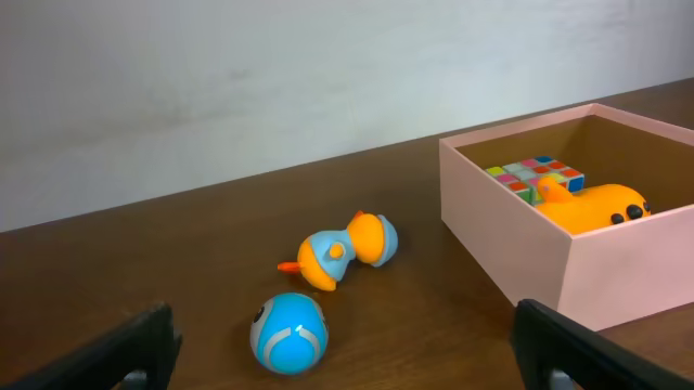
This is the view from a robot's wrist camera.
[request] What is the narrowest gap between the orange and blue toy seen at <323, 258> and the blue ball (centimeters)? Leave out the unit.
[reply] 5.3
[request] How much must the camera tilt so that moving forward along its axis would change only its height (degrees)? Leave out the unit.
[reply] 60
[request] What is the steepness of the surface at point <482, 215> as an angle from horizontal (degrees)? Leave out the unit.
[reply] 90
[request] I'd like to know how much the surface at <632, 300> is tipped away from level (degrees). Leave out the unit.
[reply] 89
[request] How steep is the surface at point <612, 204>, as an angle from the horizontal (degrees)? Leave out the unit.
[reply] 20
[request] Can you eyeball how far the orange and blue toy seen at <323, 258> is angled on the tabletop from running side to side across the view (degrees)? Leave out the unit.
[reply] 18
